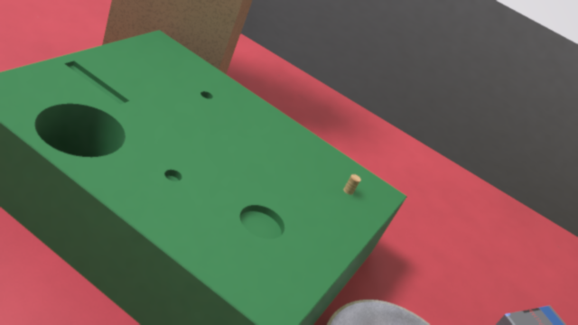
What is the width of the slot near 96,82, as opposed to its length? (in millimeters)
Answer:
7 mm
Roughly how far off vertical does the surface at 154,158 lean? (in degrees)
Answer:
90 degrees
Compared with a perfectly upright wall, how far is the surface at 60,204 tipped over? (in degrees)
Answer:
0 degrees
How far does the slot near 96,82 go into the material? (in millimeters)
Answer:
3 mm
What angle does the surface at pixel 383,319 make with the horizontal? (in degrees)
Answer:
49 degrees
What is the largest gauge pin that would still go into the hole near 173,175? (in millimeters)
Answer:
8 mm
